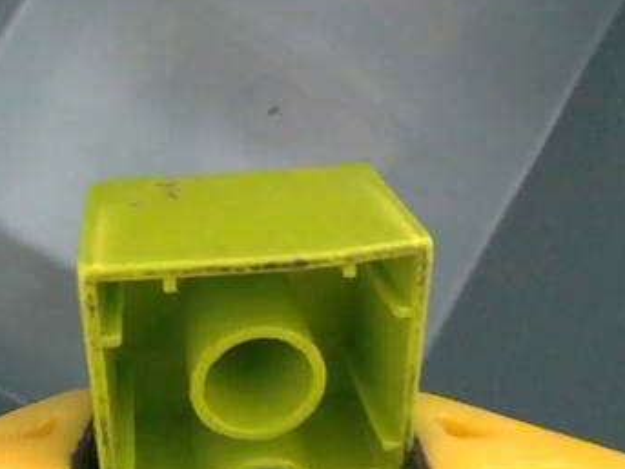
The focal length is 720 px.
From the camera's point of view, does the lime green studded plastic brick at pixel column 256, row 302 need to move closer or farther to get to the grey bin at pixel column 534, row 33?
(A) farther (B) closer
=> (A) farther
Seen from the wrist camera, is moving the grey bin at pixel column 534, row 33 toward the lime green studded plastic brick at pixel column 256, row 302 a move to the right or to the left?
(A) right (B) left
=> (B) left
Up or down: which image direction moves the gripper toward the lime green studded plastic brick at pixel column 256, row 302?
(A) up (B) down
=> (A) up
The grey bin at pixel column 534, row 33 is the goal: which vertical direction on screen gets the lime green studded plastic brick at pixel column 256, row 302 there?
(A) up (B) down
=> (A) up
